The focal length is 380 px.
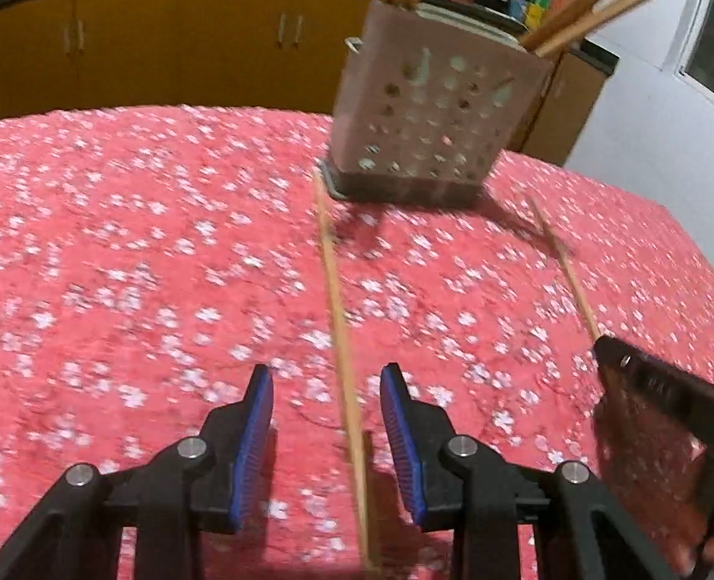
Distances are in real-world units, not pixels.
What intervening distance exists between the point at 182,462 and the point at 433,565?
117mm

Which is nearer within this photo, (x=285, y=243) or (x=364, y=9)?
(x=285, y=243)

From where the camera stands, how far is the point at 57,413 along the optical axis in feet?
0.399

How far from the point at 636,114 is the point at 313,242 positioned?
75.27 inches

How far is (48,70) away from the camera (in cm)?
83.0

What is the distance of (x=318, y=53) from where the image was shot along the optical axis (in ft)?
3.743

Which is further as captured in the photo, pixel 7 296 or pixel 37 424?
pixel 7 296

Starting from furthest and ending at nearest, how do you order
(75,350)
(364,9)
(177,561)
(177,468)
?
1. (364,9)
2. (75,350)
3. (177,468)
4. (177,561)

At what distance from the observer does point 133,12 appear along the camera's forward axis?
819 mm

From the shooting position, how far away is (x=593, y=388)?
20.9 cm

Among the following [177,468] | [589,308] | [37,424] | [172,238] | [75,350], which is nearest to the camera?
[177,468]

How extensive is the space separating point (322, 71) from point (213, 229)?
1226 millimetres

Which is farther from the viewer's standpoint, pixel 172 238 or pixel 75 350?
pixel 172 238

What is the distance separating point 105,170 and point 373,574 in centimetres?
29.9

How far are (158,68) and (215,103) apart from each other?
0.255 meters

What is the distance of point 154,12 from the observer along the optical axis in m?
0.847

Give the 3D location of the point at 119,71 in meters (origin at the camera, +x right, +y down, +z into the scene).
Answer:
(-0.793, -0.748, 0.960)

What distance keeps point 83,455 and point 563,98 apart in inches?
78.67

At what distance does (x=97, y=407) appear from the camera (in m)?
0.131

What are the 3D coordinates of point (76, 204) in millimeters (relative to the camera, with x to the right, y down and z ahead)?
(-187, -57, 202)

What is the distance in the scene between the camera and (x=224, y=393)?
0.508 feet

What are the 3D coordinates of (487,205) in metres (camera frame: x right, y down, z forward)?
(0.116, -0.073, 0.319)

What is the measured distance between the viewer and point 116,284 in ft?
0.569
